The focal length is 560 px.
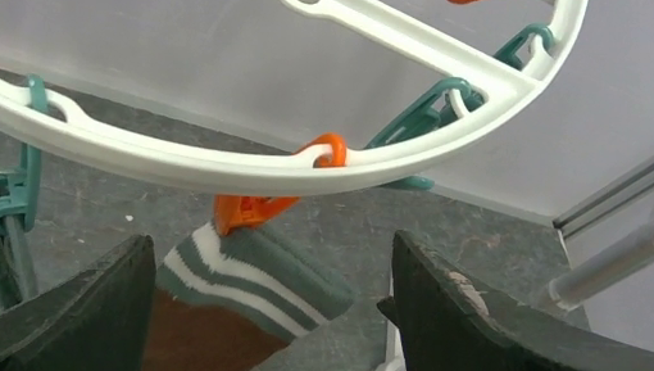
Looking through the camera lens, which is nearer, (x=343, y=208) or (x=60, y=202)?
(x=60, y=202)

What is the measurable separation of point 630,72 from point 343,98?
1.100 ft

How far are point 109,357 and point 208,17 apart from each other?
0.536 m

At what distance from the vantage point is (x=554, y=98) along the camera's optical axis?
0.705 meters

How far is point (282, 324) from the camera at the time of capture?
231 millimetres

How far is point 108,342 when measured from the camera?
103mm

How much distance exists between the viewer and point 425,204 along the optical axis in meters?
0.785

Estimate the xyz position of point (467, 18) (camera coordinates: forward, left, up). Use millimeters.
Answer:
(604, -149, 179)

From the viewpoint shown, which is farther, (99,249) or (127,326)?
(99,249)

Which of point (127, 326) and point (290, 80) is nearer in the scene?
point (127, 326)

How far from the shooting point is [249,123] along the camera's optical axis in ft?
2.328

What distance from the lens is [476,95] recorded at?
0.199 meters

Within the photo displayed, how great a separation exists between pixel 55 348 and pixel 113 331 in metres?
0.029

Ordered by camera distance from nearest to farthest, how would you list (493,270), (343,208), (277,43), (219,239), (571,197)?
(219,239)
(277,43)
(343,208)
(493,270)
(571,197)

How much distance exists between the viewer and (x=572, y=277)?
0.398 metres

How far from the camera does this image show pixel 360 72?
660 millimetres

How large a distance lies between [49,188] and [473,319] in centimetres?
54.8

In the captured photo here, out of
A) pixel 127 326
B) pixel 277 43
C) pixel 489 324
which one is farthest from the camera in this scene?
pixel 277 43

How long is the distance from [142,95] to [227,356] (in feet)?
1.602

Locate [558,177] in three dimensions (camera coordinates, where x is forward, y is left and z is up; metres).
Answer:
(0.833, -0.333, 0.012)

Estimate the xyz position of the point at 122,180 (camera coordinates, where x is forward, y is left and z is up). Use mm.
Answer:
(588, 224, 6)

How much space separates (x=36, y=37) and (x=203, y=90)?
0.646 feet

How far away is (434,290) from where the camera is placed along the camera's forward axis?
11.0 centimetres
